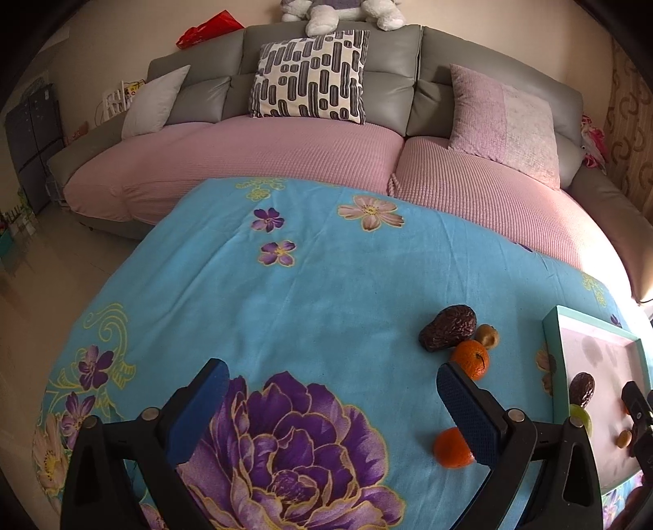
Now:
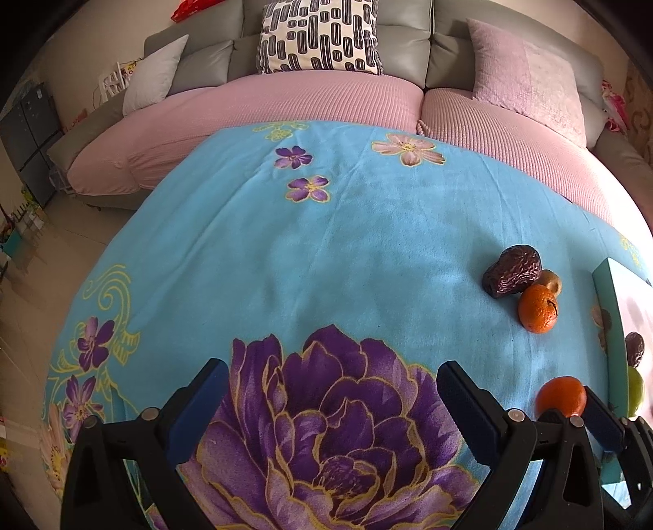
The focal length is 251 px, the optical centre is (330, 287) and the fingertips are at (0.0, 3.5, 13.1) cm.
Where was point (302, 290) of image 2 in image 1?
[265, 342]
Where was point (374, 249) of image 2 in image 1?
[325, 311]
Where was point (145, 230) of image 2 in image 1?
[140, 276]
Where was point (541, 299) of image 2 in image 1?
[469, 353]
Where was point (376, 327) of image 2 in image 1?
[321, 375]
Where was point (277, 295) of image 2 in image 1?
[245, 346]
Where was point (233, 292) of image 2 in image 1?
[211, 341]
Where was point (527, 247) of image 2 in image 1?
[462, 307]
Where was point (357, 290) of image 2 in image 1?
[308, 345]
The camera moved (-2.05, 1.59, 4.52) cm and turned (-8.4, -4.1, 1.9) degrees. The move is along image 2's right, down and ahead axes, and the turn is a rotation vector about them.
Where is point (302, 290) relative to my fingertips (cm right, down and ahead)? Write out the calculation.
In image 1: (265, 342)
Lens distortion: too large to triangulate
Depth by eye ≈ 16.4 cm
Right of the camera = (x - centre x) · depth / focal length = (302 - 330) · 16.4 / 251 = -1.8 cm
Down from the camera = (y - centre y) · depth / focal length = (290 - 287) · 16.4 / 251 = 0.2 cm
Offset = (right, down, depth) - fingertips = (-1.8, 0.2, 16.4) - (0.0, 3.5, 13.1) = (-1.8, -3.3, 3.3) cm
Is that point where the fingertips would close? no
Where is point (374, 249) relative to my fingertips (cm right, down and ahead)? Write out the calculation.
In image 1: (325, 311)
Lens distortion: small
Corrected for the turn = (325, 311) rotated by (8.4, 4.1, -1.9) degrees = (343, 274)
Shift in x = 343 - 374 = -31 px
Pixels from centre = 343 - 330 = 13 px
Depth = (focal length · move right - pixels from centre · move ahead) / shift = (251 · (-2.05) - 13 · 4.52) / (-31) = (-514.55 - 58.76) / (-31) = -573.31 / (-31) = 18.5 cm
Right of the camera = (x - centre x) · depth / focal length = (374 - 330) · 18.5 / 251 = 3.2 cm
Down from the camera = (y - centre y) · depth / focal length = (249 - 287) · 18.5 / 251 = -2.8 cm
Offset = (right, down, depth) - fingertips = (3.2, -2.8, 18.5) - (0.0, 3.5, 13.1) = (3.2, -6.3, 5.4) cm
Is that point where the fingertips would close? no
